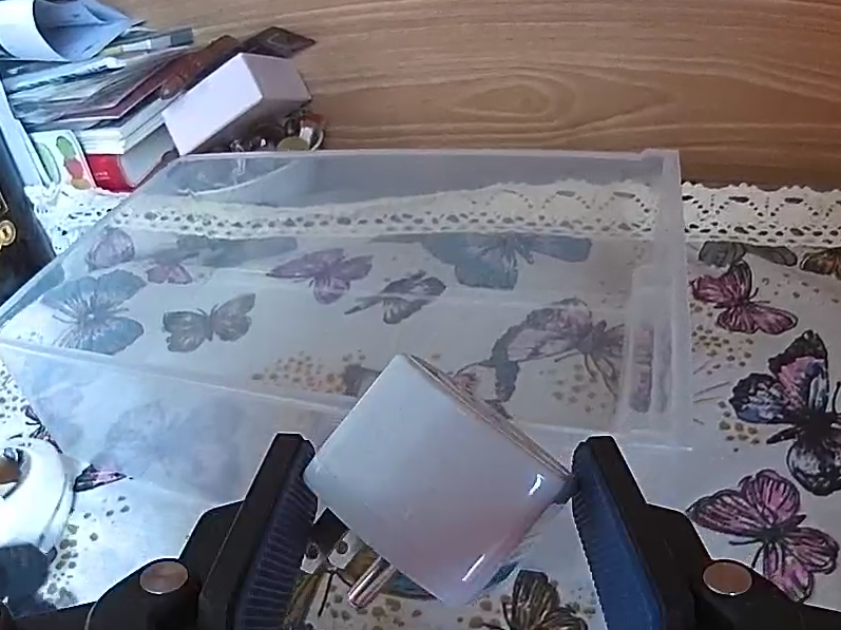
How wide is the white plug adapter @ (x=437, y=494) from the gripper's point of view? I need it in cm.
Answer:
3.5 cm, roughly.
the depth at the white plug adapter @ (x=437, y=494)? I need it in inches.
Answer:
3.9 in.
